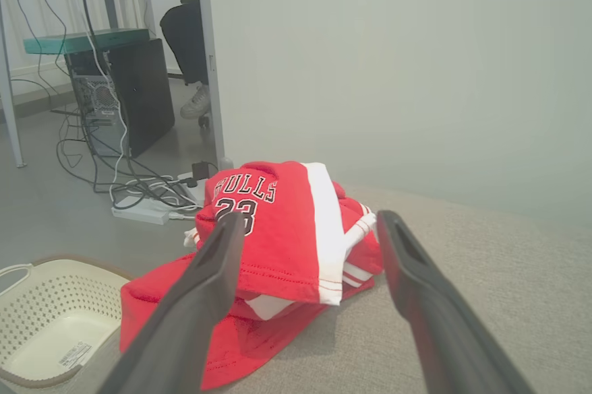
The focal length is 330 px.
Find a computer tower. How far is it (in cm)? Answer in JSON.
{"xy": [133, 60], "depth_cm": 143.6}
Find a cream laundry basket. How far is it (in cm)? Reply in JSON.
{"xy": [32, 332], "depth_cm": 66.0}
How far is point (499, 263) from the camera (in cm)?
35.5
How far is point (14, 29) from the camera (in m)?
1.916
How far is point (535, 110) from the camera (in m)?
0.630
